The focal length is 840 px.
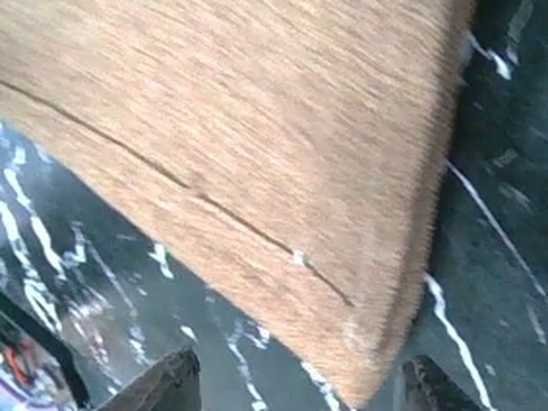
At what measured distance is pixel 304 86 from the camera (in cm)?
16.1

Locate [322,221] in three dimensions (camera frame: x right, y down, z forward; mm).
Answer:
(11, 4, 179)

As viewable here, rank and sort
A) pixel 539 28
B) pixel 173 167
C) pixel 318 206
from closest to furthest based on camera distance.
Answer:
pixel 539 28, pixel 318 206, pixel 173 167

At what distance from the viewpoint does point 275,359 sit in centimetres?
26.5

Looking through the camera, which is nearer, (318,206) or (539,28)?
(539,28)

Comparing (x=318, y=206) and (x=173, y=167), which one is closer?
(x=318, y=206)

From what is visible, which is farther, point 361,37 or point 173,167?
point 173,167

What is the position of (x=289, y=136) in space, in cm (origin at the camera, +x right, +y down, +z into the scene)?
(0.4, -1.4, 17.4)

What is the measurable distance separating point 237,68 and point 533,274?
73mm

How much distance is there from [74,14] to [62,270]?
182mm

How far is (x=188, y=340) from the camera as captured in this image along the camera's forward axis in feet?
1.027

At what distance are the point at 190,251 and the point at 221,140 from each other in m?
0.039

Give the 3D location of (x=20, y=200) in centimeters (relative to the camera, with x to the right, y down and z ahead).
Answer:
(-10.7, -0.1, 36.6)

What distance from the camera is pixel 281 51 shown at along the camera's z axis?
160 millimetres

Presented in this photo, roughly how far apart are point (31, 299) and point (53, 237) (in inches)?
3.94

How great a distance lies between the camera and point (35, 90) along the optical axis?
25.5 centimetres

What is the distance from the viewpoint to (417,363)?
133 millimetres

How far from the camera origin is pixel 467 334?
184mm

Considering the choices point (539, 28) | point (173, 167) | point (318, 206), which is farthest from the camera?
point (173, 167)

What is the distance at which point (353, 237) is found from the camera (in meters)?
0.172

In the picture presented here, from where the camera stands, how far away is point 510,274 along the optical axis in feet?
0.534

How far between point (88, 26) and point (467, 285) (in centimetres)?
11.4

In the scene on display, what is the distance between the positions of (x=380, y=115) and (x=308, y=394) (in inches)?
5.38
